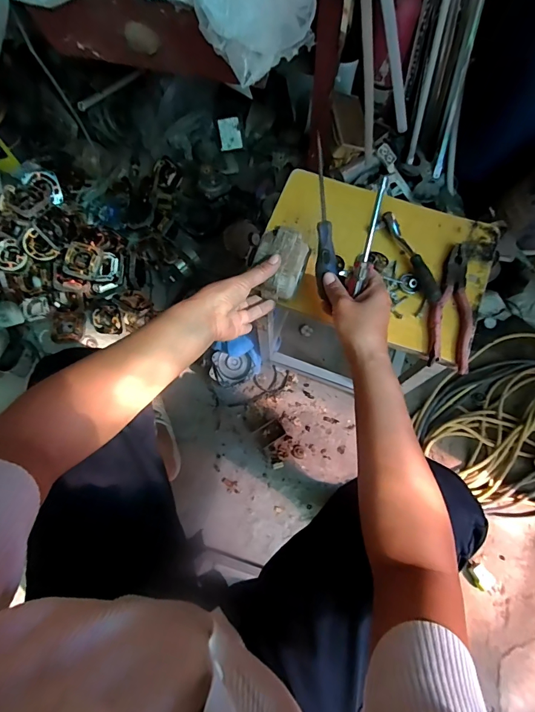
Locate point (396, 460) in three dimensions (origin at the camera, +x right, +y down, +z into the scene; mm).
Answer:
(126, 102, 377)

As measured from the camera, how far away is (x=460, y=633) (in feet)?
1.021

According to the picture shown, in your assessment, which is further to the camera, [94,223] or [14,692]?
[94,223]

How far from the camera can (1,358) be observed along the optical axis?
3.066ft

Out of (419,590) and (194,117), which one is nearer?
(419,590)

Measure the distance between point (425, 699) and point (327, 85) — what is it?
3.209ft

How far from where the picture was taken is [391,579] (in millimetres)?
348

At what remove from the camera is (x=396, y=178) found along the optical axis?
3.303 feet

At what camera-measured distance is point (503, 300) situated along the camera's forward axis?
3.066 ft

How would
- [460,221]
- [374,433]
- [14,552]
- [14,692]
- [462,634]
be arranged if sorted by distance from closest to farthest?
[14,692]
[14,552]
[462,634]
[374,433]
[460,221]

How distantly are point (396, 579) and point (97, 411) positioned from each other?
1.001 feet

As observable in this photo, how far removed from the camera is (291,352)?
1025 millimetres

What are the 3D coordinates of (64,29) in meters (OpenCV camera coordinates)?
(-0.276, -0.445, 0.527)

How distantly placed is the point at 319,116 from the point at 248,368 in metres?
0.595

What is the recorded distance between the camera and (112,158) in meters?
1.150

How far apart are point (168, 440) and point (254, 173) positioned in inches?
31.56

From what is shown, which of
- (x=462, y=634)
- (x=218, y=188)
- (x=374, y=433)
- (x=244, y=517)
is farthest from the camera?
(x=218, y=188)

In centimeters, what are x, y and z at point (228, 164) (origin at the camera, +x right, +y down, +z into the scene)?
(-11.5, -56.7, 114.3)

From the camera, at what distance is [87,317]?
1005 mm

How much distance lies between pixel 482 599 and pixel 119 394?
2.883 feet

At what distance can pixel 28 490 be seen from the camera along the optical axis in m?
0.272

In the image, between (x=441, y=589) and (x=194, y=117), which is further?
(x=194, y=117)

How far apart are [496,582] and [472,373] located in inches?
17.96
